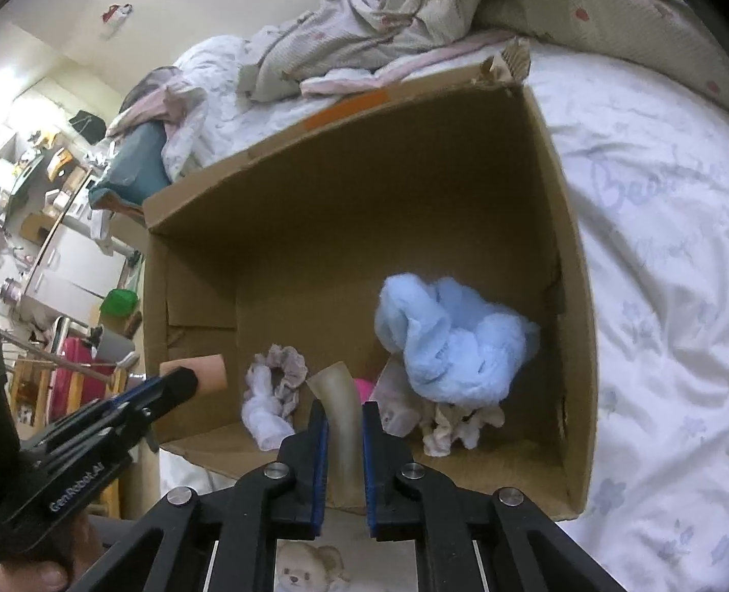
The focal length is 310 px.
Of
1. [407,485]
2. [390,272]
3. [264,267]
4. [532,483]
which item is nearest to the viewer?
[407,485]

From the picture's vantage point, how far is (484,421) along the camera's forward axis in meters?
0.174

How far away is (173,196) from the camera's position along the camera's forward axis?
244 mm

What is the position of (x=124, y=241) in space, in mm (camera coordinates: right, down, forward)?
(-780, -205, 804)

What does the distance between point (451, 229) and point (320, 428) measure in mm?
167

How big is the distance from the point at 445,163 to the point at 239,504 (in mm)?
193

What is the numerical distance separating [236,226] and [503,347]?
21.8 centimetres

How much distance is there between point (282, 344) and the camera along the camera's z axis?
0.265 m

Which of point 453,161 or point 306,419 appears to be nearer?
point 453,161

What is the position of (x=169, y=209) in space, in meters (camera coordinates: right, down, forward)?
(-0.175, -0.084, 0.238)

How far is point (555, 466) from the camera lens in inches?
4.74

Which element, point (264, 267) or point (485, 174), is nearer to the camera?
point (485, 174)

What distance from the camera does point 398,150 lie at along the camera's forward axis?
0.163 meters

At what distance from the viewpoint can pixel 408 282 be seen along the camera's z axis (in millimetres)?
148

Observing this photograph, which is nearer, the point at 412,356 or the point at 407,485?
the point at 407,485

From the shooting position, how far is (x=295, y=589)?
6.62 inches

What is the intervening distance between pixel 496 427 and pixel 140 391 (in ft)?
0.695

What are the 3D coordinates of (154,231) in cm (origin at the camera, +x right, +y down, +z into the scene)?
(-17.3, -5.9, 21.7)

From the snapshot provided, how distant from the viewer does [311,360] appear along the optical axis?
249mm

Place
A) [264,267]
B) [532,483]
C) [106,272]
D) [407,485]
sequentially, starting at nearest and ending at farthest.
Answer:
[407,485], [532,483], [264,267], [106,272]

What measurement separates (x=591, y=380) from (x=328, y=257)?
0.210 metres

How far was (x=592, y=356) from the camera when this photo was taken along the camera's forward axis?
0.085m

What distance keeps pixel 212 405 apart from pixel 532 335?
0.853 feet
